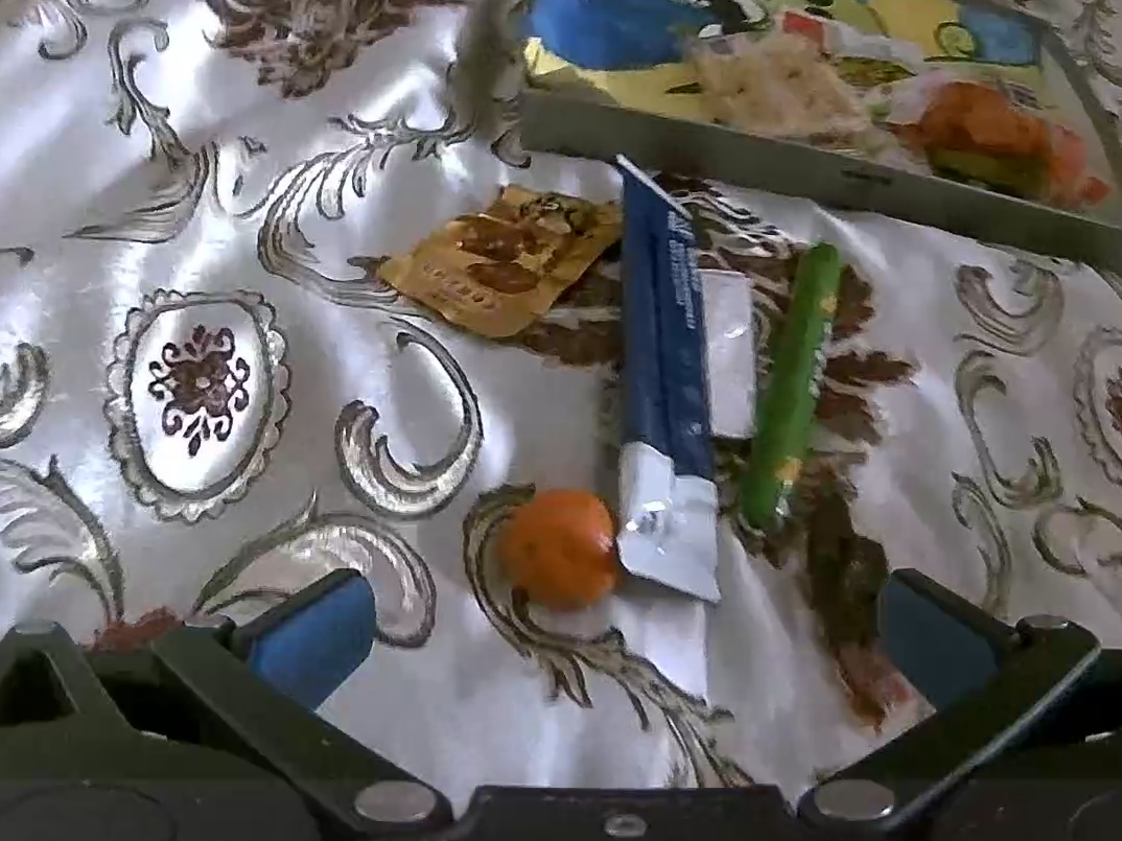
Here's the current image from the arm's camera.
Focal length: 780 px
**Find the true width of the orange ball. Use mm.**
~33 mm

**How far into the scene is the orange ball, counting from the camera, in mm?**
~213 mm

